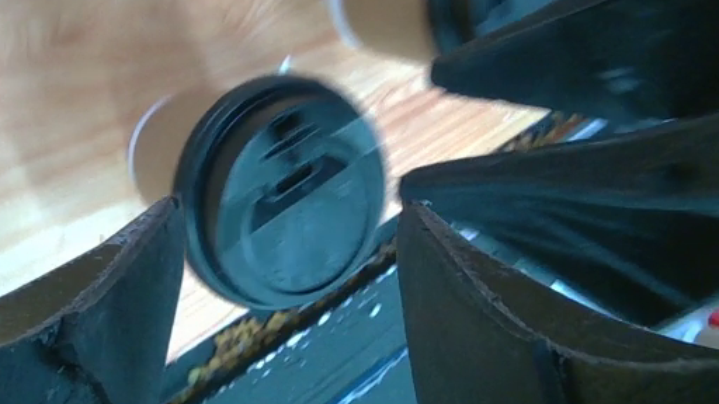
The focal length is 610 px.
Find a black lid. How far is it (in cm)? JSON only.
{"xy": [278, 183], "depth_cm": 20.9}
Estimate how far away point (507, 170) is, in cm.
15.3
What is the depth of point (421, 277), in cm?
11.7
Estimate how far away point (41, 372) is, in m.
0.062
